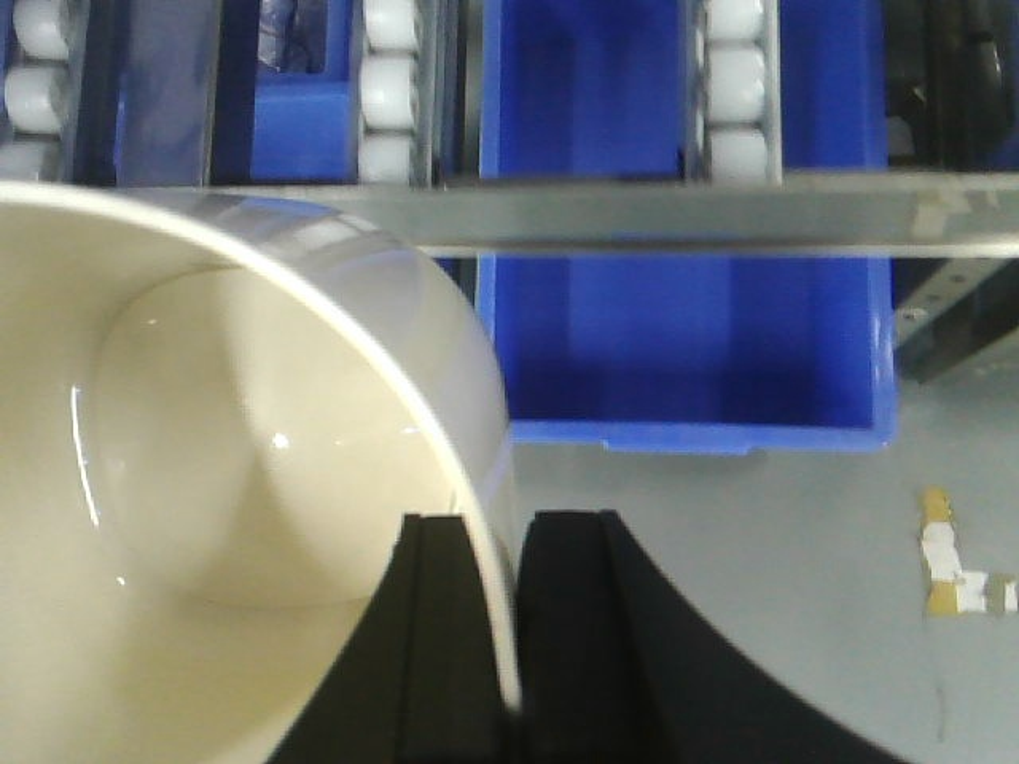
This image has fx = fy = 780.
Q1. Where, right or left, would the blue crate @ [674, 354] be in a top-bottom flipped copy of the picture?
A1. right

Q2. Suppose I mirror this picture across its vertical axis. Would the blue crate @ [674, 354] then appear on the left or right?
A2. left

